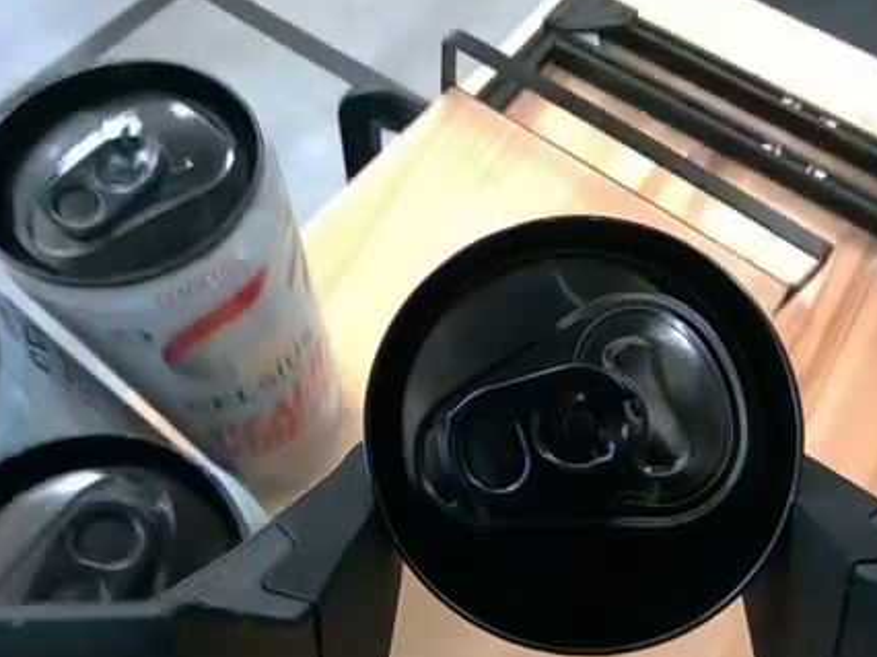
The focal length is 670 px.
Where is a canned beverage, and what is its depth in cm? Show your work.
Location: (132, 206)
Edge pixels: (104, 357), (275, 168)
Apparent size = √((275 - 104)² + (357 - 168)²) = 255 px
Real size ≈ 5.1 cm
Depth = focal length · real size / apparent size = 670 · 5.1 / 255 = 13.4 cm
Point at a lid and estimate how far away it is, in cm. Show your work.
Location: (585, 429)
Edge pixels: (521, 228), (649, 643)
Apparent size = √((649 - 521)² + (643 - 228)²) = 434 px
Real size ≈ 5.6 cm
Depth = focal length · real size / apparent size = 670 · 5.6 / 434 = 8.6 cm
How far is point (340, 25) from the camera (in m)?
1.717
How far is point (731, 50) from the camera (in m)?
0.580
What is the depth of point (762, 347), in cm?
8.5
